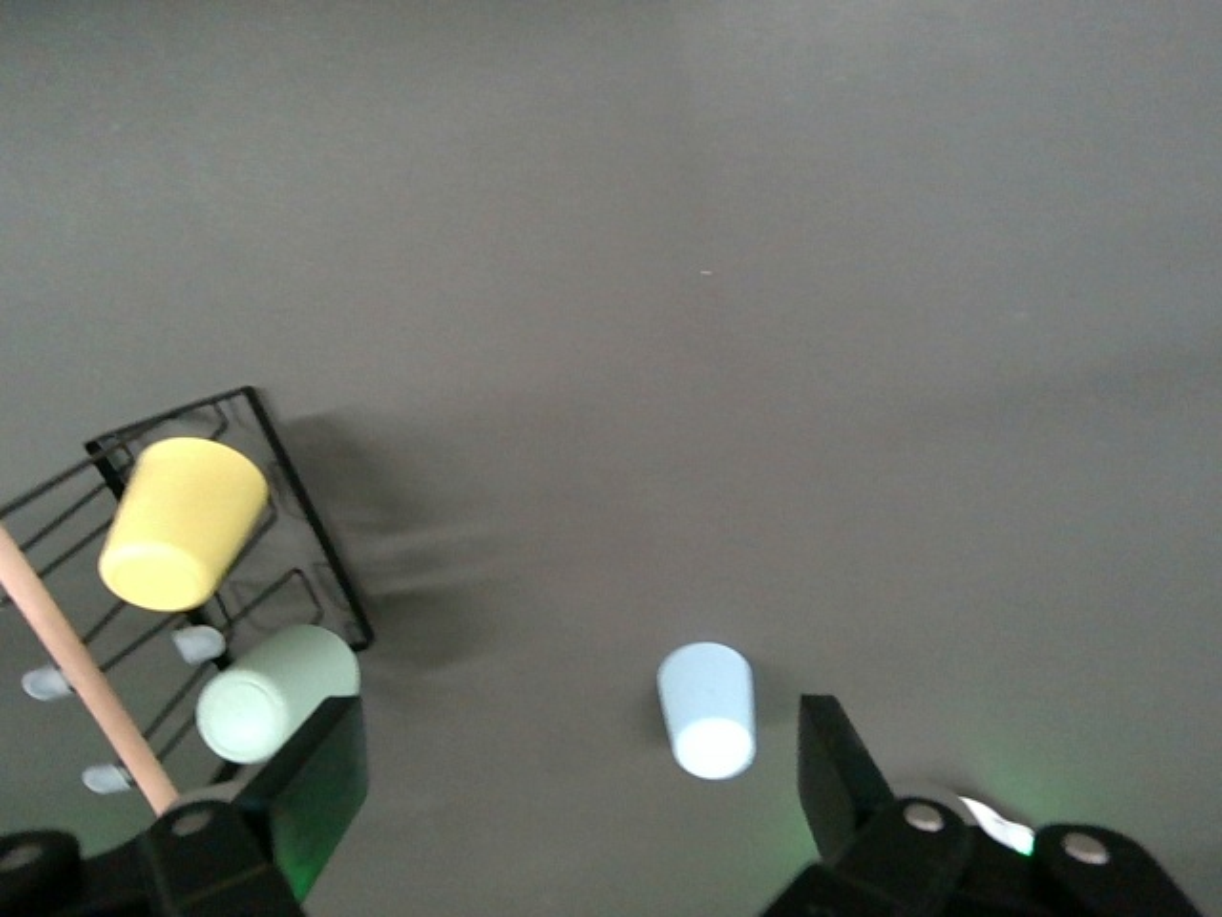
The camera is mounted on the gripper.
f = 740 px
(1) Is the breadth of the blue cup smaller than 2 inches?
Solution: No.
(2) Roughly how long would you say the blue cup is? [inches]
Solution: 4.2
